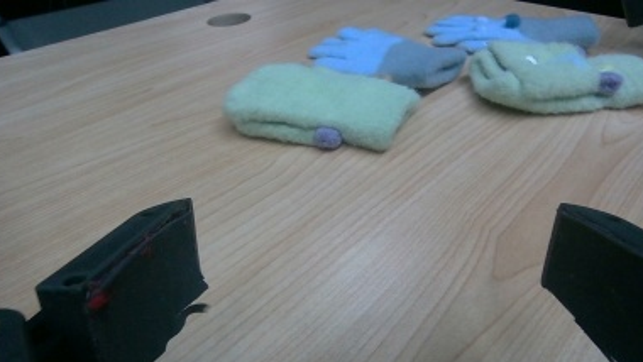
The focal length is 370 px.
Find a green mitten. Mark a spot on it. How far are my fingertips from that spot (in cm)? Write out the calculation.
Where the fingertips would meet: at (368, 227), depth ≈ 11.4 cm
Green mitten: at (303, 105), depth ≈ 22.0 cm
Ahead = object depth − fingertip depth = 22.0 − 11.4 = 10.6 cm
Right of the fingertips ≈ -2.9 cm
Down from the fingertips ≈ -6.6 cm
Distance = √(ahead² + right² + down²) = √(10.6² + (-2.9)² + (-6.6)²) = 12.8 cm
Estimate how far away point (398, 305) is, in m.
0.140
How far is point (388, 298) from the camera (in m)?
0.143
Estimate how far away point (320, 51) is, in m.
0.315
